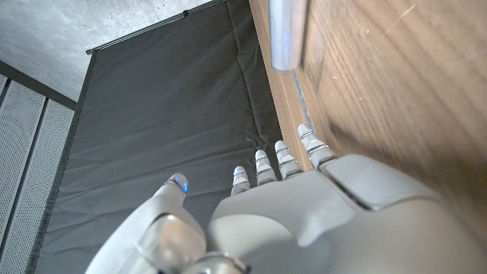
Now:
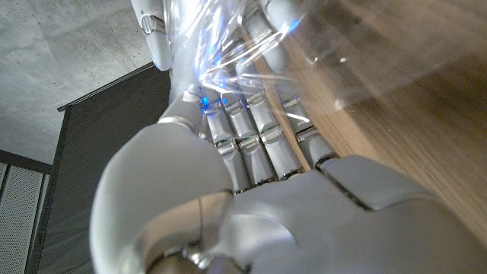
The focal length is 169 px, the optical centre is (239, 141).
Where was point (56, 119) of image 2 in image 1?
[85, 62]
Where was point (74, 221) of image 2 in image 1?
[92, 153]
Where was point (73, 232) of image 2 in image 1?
[90, 162]
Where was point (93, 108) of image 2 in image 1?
[116, 55]
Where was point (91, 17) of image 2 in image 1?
out of view
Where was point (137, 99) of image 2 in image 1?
[156, 52]
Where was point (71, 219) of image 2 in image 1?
[89, 151]
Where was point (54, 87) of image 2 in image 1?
[84, 29]
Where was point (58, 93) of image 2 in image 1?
[88, 37]
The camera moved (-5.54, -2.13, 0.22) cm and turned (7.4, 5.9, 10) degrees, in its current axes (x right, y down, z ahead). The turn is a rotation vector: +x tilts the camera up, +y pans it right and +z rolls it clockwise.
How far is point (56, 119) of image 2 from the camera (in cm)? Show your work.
In image 1: (85, 62)
Lens distortion: small, but non-square pixels can throw off triangulation
Depth by eye: about 104.4 cm
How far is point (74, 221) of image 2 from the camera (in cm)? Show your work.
In image 1: (92, 153)
Lens distortion: small, but non-square pixels can throw off triangulation
Depth by eye: about 58.9 cm
